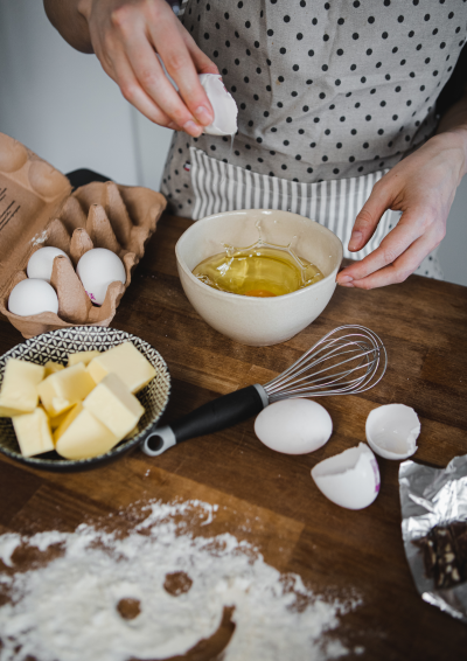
[request] How distant is the whisk located at (301, 380) from pixel (359, 474)?
Options: 2 inches | 4 inches | 3 inches
[reply] 4 inches
[request] I'd like to know how much farther the whisk located at (301, 380) is than the broken eggshell located at (349, 478) from where the camera is.
Options: 6 inches | 3 inches
[reply] 3 inches
[request] Say whether the white ceramic bowl located at (255, 308) is located less than 9.3 inches from the camera that shot this.
Options: No | Yes
[reply] No
[request] Report the point-to-point distance between pixel (418, 201) and the raw egg located at (293, 426).
Options: 3 inches | 9 inches | 5 inches
[reply] 9 inches
[request] Camera distance of the butter cube located at (123, 367)?
Options: 17 inches | 10 inches | 6 inches | 29 inches
[reply] 17 inches
[request] Estimate how far from the lens pixel (418, 201) is.
Options: 35 inches | 61 inches | 20 inches | 106 inches
[reply] 20 inches
